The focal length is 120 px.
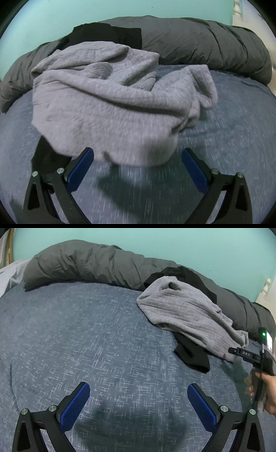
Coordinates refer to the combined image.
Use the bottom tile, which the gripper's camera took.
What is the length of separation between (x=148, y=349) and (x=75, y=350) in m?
0.161

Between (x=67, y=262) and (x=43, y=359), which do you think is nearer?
(x=43, y=359)

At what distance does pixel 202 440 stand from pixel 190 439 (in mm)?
30

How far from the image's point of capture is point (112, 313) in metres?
0.337

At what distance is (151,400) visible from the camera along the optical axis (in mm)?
184

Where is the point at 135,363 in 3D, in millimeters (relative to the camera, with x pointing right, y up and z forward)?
(-4, -47, 235)

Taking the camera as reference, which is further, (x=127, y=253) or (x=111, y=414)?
(x=127, y=253)

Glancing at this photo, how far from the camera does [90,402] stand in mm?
158

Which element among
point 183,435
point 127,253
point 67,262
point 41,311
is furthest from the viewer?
point 127,253

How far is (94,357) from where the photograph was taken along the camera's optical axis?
0.220 m

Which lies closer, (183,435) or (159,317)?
(183,435)

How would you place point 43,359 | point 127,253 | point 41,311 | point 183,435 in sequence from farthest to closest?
point 127,253, point 41,311, point 43,359, point 183,435

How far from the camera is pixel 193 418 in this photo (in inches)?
6.65

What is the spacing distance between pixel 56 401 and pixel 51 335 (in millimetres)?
160

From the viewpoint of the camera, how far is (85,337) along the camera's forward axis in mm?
248

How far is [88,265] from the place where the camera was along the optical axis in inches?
15.92

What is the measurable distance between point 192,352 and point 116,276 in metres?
0.413

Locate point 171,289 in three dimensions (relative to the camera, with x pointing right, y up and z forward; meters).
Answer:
(0.110, 0.167, 0.351)

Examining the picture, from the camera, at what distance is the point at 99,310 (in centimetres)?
33.5

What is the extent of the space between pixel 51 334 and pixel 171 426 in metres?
0.319

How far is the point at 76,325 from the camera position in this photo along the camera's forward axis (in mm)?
270

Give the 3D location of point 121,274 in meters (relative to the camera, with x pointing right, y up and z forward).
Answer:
(-0.072, 0.280, 0.447)

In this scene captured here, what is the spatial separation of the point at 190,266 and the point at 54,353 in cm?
89.8
